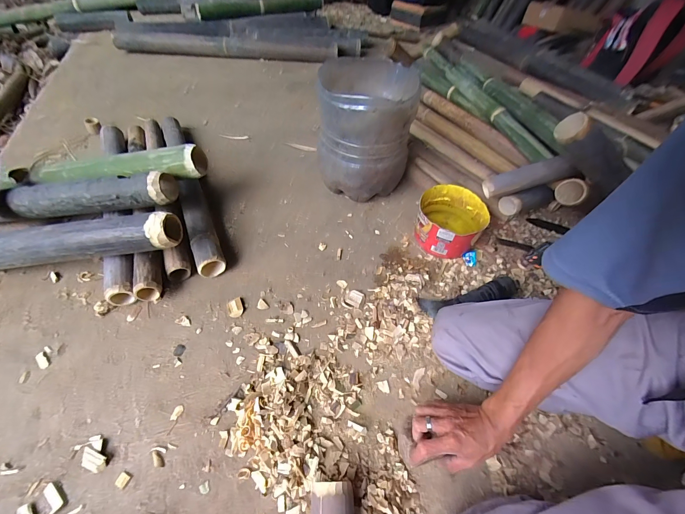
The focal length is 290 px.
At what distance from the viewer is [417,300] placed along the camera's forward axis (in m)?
0.622

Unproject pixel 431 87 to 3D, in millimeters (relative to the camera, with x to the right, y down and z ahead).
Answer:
(280, -532, 926)

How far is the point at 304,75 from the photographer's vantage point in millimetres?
1243

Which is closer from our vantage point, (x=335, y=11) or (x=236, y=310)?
(x=236, y=310)

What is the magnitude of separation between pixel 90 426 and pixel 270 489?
29.6 cm

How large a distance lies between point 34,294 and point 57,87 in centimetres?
98.8

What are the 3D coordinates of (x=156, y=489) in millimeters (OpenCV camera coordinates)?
(-263, 327, 415)

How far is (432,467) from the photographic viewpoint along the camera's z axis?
1.470 ft

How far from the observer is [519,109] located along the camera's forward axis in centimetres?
70.4

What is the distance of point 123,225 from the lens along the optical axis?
526 millimetres

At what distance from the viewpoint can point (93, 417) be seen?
46.3cm

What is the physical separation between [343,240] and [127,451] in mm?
537

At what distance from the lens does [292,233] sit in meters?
0.723

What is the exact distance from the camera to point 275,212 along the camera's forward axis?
75.8 cm

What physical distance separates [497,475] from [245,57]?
162.9 cm

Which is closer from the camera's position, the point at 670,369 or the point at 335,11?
the point at 670,369

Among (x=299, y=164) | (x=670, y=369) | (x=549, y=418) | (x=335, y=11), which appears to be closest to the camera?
(x=670, y=369)

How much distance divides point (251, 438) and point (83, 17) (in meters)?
2.032

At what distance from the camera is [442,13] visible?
1371mm

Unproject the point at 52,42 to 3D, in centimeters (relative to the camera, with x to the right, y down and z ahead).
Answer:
(-172.7, -128.1, 175.7)

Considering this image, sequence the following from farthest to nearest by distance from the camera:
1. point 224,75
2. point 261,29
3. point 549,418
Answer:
point 261,29 → point 224,75 → point 549,418

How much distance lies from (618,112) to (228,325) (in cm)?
145.4

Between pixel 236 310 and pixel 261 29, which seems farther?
pixel 261 29
